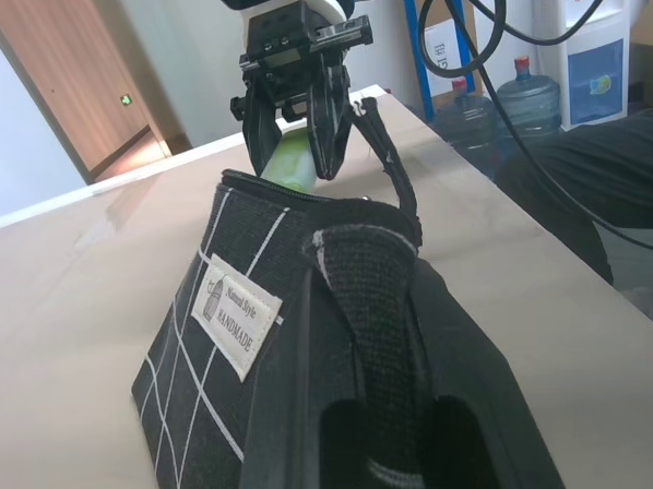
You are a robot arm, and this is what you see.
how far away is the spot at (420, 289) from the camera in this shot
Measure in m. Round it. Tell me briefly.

Relative to the camera, the spot at (420, 289) sits at a depth of 0.07 meters.

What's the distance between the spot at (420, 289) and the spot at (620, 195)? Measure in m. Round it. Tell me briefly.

The spot at (420, 289) and the spot at (620, 195) sit about 0.62 meters from each other.

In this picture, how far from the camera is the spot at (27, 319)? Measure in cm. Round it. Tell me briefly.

From the viewpoint of this photo, the spot at (27, 319) is 39 centimeters away.

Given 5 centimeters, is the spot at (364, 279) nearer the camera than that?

no

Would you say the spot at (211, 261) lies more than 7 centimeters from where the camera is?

yes

